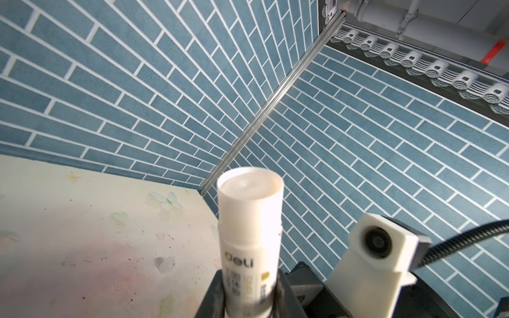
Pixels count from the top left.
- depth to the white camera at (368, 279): 13.6 cm
